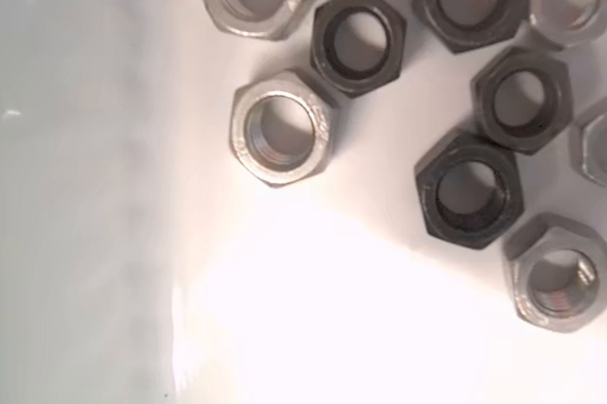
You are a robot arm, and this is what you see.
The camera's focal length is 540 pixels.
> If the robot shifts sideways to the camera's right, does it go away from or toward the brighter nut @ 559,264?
toward
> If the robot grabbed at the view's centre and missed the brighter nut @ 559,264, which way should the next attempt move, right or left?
right
